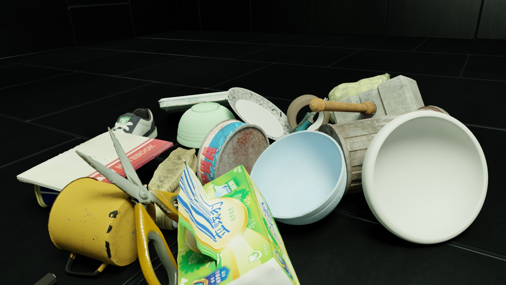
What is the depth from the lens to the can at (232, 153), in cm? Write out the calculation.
Edge pixels: (200, 147), (268, 146)
Physical span parallel to the image plane ≈ 11.1 cm
Span in the image = √((268 − 200)² + (147 − 146)²) = 68 px
Focal length ≈ 360 px
Distance = focal length × physical span ÷ span in the image = 360 × 11.1 ÷ 68 = 58.8 cm
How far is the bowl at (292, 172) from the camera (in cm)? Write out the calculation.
Edge pixels: (250, 176), (346, 176)
Physical span parallel to the image plane ≈ 14.5 cm
Span in the image = 346 − 250 = 96 px
Distance = focal length × physical span ÷ span in the image = 360 × 14.5 ÷ 96 = 54.4 cm
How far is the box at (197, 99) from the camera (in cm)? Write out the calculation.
Edge pixels: (159, 106), (227, 98)
Physical span parallel to the image plane ≈ 18.0 cm
Span in the image = √((227 − 159)² + (106 − 98)²) = 68 px
Distance = focal length × physical span ÷ span in the image = 360 × 18.0 ÷ 68 = 95.3 cm
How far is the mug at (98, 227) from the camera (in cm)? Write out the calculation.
Edge pixels: (91, 177), (91, 276)
Physical span parallel to the image plane ≈ 12.8 cm
Span in the image = 276 − 177 = 99 px
Distance = focal length × physical span ÷ span in the image = 360 × 12.8 ÷ 99 = 46.5 cm
